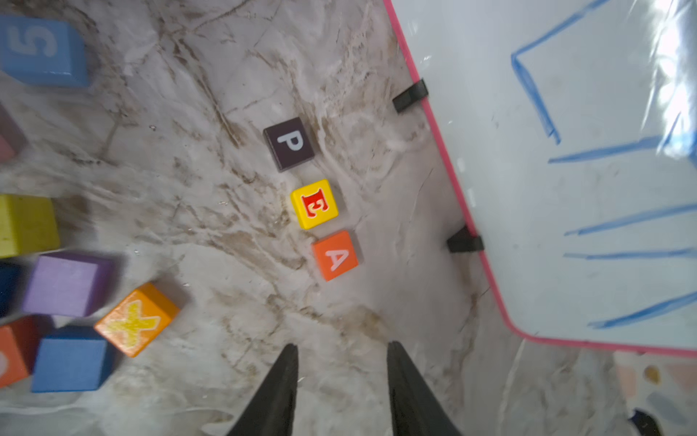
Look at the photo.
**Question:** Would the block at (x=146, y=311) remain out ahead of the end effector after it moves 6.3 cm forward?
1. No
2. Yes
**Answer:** 1

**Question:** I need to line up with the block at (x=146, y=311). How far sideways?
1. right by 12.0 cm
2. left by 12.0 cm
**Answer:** 2

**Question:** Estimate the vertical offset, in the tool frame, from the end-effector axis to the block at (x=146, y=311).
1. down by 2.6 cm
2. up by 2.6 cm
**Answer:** 1

